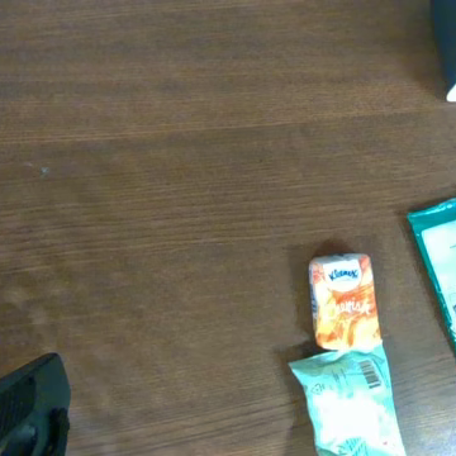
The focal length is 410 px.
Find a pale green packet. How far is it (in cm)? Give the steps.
Location: (343, 378)
Edge pixels: (310, 414), (392, 398)
Apparent size = sqrt((392 - 310)^2 + (414 - 398)^2) = 84 px
True size ≈ 6.8 cm
Depth = focal length * true size / apparent size = 410 * 6.8 / 84 = 33.2 cm
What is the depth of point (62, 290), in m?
0.34
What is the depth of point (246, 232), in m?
0.37
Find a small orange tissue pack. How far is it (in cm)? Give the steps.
Location: (341, 274)
Edge pixels: (338, 256), (349, 348)
Apparent size = sqrt((349 - 338)^2 + (348 - 256)^2) = 93 px
True size ≈ 7.7 cm
Depth = focal length * true size / apparent size = 410 * 7.7 / 93 = 33.9 cm
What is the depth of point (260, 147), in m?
0.38
